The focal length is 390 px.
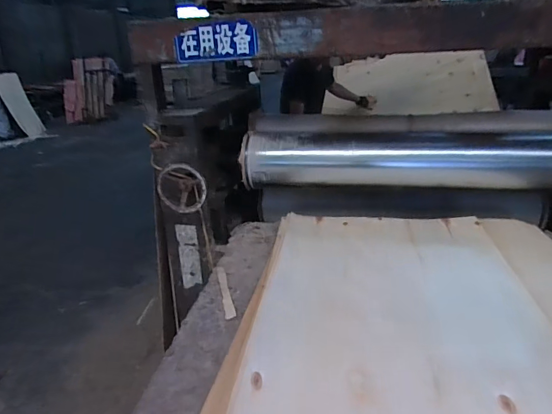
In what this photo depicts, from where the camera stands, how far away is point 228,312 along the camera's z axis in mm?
1009

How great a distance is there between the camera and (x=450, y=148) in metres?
1.296

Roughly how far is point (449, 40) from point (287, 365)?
2.891 feet

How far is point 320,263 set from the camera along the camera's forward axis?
1.095m

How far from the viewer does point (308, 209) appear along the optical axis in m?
1.680

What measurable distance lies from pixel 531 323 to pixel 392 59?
2.154 meters

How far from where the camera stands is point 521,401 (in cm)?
66.2

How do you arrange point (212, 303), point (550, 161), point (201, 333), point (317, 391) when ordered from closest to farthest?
1. point (317, 391)
2. point (201, 333)
3. point (212, 303)
4. point (550, 161)

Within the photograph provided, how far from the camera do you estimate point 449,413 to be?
2.133 ft

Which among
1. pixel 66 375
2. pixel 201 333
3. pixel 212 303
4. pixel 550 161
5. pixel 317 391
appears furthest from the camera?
pixel 66 375

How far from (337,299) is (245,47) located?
2.306 ft

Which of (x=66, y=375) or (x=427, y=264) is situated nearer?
(x=427, y=264)

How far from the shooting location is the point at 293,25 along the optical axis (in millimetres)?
1036

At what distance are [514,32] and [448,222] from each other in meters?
0.576

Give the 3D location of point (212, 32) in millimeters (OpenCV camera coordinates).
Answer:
(-175, -479, 1084)

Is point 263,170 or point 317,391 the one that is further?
point 263,170

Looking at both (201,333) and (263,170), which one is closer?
(201,333)

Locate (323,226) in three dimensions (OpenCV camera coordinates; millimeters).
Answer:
(158, 66, 1318)

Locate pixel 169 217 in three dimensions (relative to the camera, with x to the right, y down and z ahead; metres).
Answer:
(-0.359, 0.035, 1.323)

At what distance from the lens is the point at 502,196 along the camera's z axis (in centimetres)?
140.8

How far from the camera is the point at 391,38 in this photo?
3.358 ft

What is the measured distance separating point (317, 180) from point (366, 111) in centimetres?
130.3

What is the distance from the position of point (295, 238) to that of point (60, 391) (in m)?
1.410
